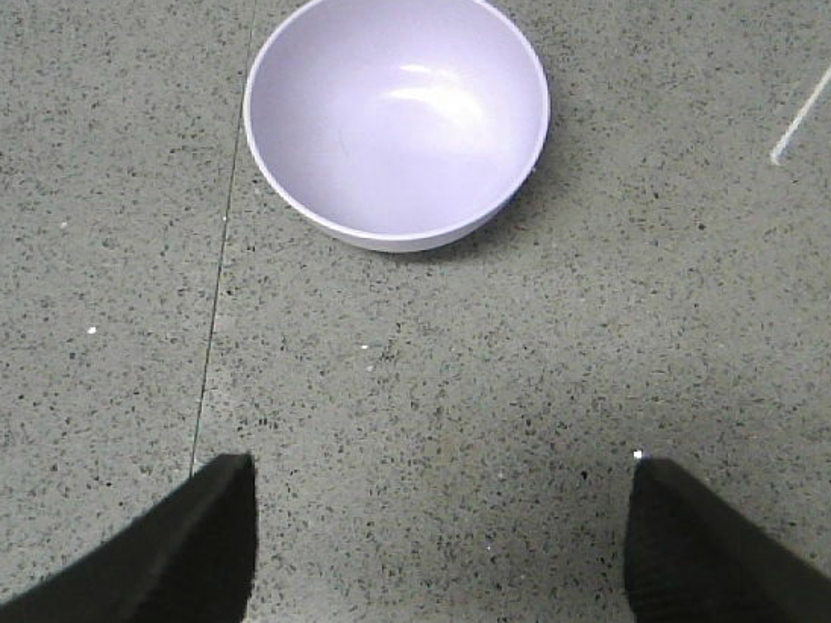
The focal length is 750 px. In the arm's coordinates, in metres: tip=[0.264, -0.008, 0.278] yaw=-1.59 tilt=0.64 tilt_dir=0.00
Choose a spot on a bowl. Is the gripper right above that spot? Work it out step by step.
Bowl: at (396, 103)
Going straight down, the gripper lands at: (444, 523)
Gap right in the image ≈ -0.028 m
Gap up in the image ≈ 0.204 m
Image right, in the arm's axes = (cos(yaw), sin(yaw)) = (cos(-1.59), sin(-1.59)) = (-0.019, -1.000)
Image up, in the arm's axes = (-sin(yaw), cos(yaw)) = (1.000, -0.019)
Move = gap right × image right + gap up × image up = -0.028 × (-0.019, -1.000) + 0.204 × (1.000, -0.019) = (0.205, 0.024) m
New position = tip + move = (0.264, -0.008) + (0.205, 0.024) = (0.469, 0.016) m
Length of the move = √(0.205² + 0.024²) = 0.206 m
Lined up (within 0.02 m)? 0.206 ≥ 0.02, so no
